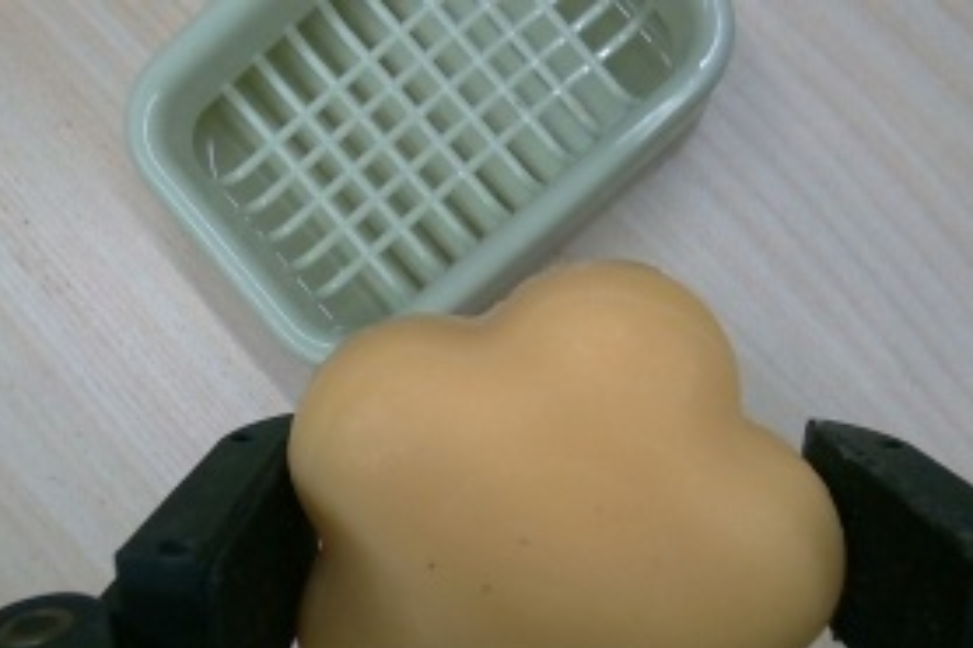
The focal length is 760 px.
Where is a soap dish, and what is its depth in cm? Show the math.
Pixel: (379, 141)
Edge pixels: (148, 180), (628, 180)
Span in the image = 628 - 148 = 480 px
Physical span ~ 10.6 cm
Depth = focal length * physical span / span in the image = 760 * 10.6 / 480 = 16.8 cm
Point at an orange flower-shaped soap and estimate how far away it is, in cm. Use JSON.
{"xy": [579, 565], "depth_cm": 7.5}
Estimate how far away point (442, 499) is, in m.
0.076
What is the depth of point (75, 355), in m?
0.198
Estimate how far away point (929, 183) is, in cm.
19.0
